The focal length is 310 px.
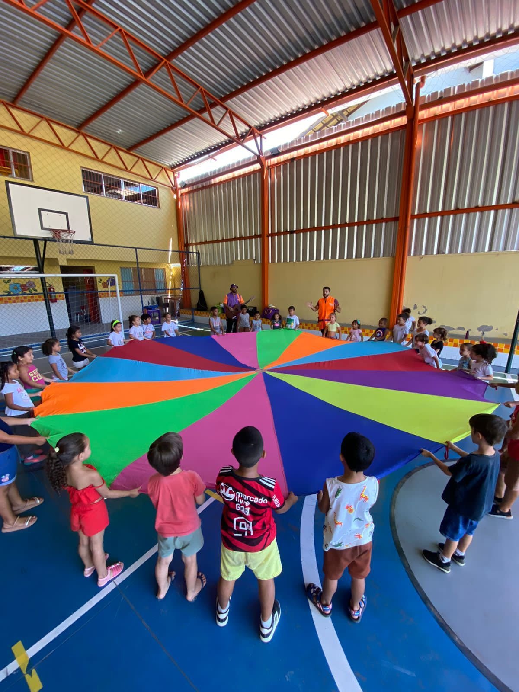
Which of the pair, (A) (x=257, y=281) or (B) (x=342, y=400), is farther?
(A) (x=257, y=281)

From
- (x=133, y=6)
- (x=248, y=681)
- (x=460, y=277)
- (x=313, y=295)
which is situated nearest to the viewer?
(x=248, y=681)

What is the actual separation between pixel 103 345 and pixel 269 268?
5547 mm

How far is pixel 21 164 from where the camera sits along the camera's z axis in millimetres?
8742

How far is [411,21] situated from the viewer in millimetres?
5227

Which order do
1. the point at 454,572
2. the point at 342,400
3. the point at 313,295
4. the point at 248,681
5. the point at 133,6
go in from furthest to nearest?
the point at 313,295 → the point at 133,6 → the point at 342,400 → the point at 454,572 → the point at 248,681

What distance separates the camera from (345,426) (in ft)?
8.14

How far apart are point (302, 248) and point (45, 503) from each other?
8.56 m

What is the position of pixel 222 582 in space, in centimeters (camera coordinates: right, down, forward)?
(-20, 127, 166)

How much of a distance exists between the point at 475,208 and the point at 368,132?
3.24 m

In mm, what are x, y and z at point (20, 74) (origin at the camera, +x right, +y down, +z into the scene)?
(-5414, -6147, 7004)

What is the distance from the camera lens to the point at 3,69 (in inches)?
269

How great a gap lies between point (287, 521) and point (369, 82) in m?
8.66

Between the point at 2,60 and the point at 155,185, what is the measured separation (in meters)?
5.62

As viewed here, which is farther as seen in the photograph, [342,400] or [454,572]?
[342,400]

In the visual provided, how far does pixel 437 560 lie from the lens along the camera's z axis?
204 centimetres

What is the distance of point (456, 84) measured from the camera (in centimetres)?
645

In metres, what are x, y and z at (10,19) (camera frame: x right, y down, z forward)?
(-4.40, -5.78, 5.48)

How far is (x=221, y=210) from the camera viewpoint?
11.3 m

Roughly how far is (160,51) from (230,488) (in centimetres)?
835

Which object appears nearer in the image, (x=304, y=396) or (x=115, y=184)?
(x=304, y=396)

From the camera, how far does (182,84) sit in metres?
7.32

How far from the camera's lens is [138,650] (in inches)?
63.2
